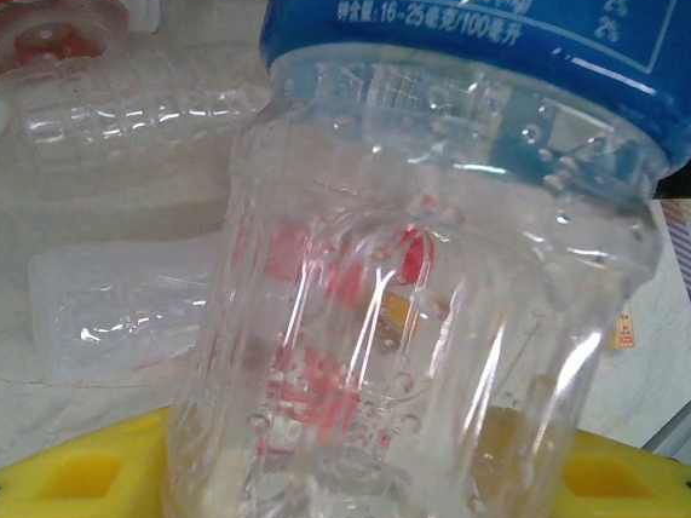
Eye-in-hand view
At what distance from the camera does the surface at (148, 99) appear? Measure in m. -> Estimated at 0.199m.
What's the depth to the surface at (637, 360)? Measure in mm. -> The camera is 453mm from the surface at (637, 360).
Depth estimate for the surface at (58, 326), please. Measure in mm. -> Roughly 160mm.
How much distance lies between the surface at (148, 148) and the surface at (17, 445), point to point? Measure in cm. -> That's roughly 13.6cm.
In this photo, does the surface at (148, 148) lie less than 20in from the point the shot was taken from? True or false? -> True
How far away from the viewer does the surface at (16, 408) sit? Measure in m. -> Close to 0.194m.
